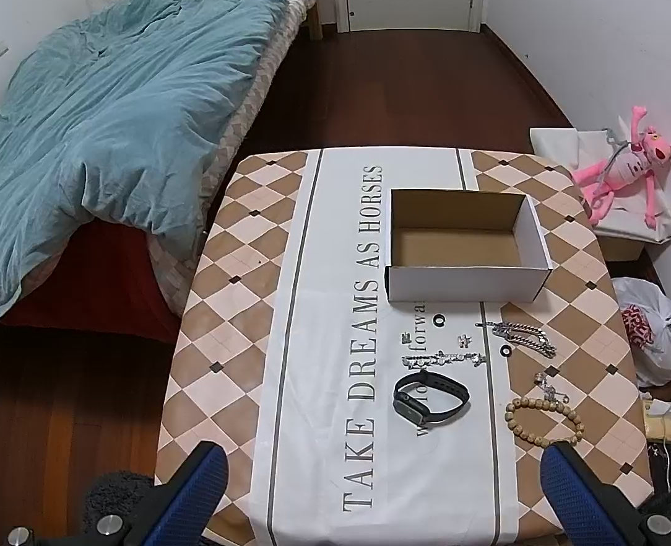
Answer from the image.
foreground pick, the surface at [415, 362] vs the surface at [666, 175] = surface at [415, 362]
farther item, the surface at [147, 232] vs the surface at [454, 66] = surface at [454, 66]
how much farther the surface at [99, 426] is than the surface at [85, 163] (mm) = 382
